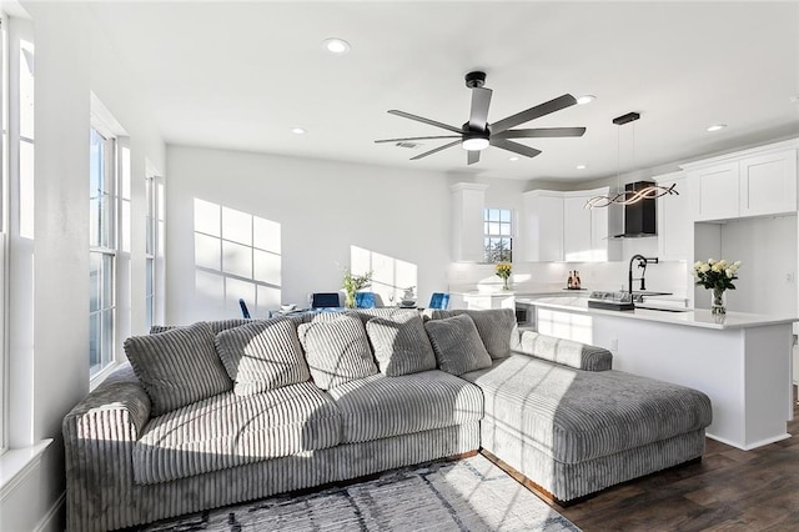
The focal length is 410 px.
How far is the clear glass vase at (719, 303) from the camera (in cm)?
341.0
